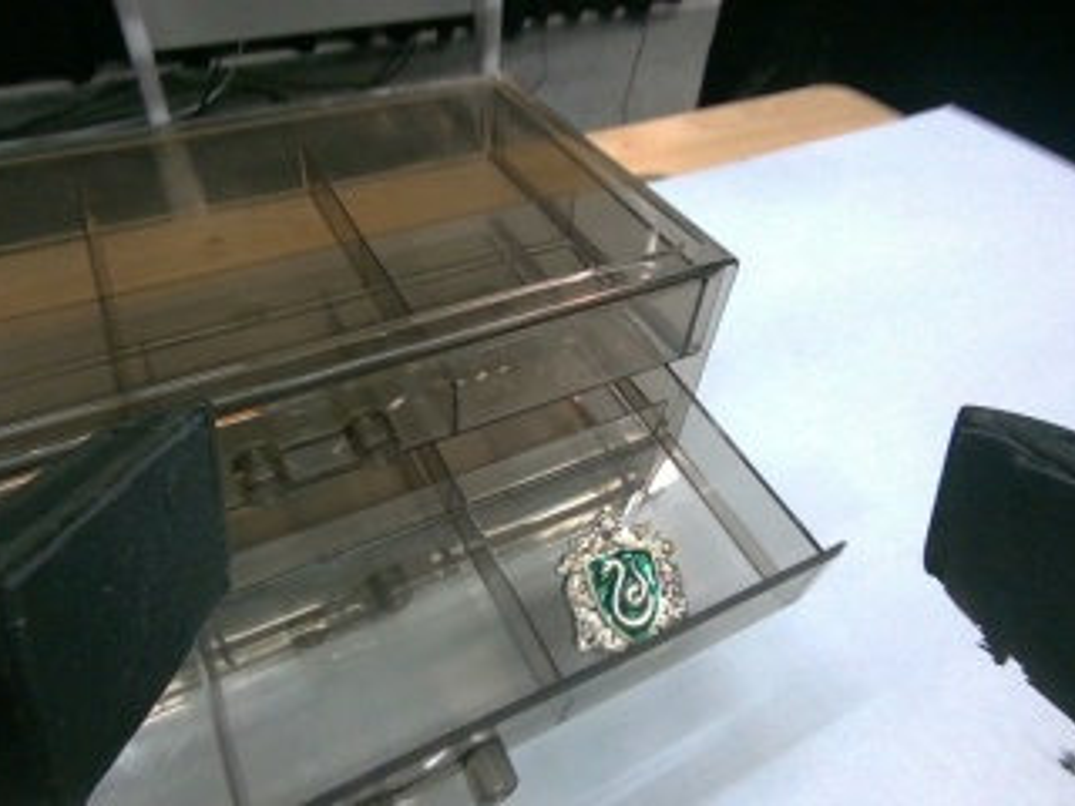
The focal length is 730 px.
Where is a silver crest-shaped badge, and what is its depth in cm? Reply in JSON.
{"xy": [619, 569], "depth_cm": 19.2}
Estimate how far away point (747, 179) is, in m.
0.438
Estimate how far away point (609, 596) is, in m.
0.189
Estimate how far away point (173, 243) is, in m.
0.212
